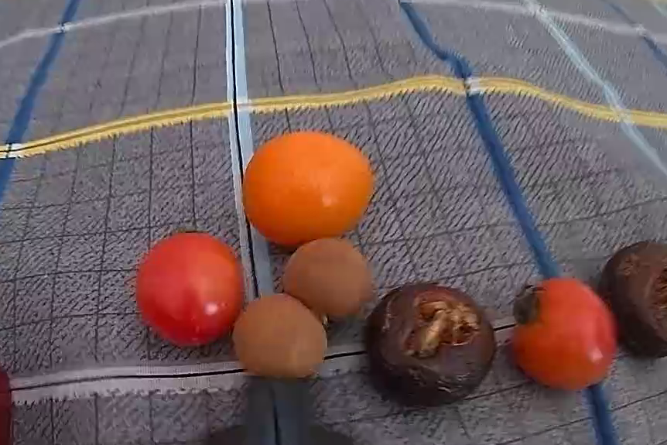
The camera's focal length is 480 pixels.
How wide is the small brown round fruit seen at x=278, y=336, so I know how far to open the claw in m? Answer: Approximately 0.025 metres.
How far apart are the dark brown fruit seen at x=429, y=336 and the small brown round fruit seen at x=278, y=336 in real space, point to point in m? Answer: Approximately 0.039 metres.
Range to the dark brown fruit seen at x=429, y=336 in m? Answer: Approximately 0.119 metres.
